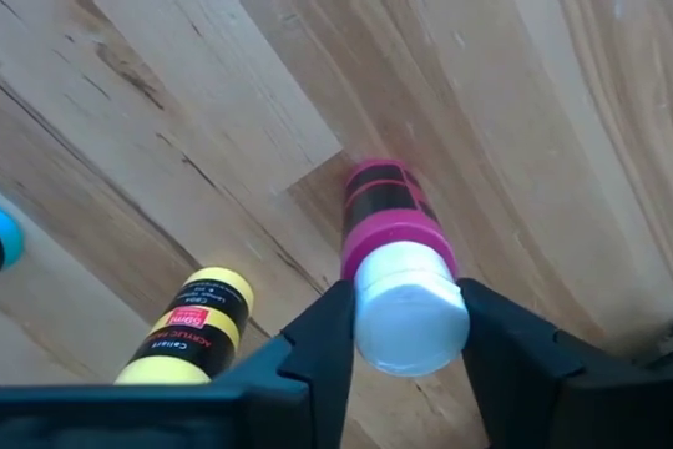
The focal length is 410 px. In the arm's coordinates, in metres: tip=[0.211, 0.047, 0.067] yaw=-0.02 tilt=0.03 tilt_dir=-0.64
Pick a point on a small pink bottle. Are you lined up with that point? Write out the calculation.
Small pink bottle: at (393, 255)
Where the gripper would land: (412, 292)
Offset right in the image ≈ -0.005 m
Offset up in the image ≈ 0.013 m
Image right, in the arm's axes = (cos(yaw), sin(yaw)) = (cos(-0.02), sin(-0.02)) = (1.000, -0.020)
Image up, in the arm's axes = (-sin(yaw), cos(yaw)) = (0.020, 1.000)
Move = offset right * image right + offset up * image up = -0.005 * (1.000, -0.020) + 0.013 * (0.020, 1.000) = (-0.005, 0.013) m
New position = tip + move = (0.211, 0.047) + (-0.005, 0.013) = (0.206, 0.060) m
Length of the move = sqrt((-0.005)^2 + 0.013^2) = 0.014 m
Lined up (within 0.02 m)? 0.014 < 0.02, so yes
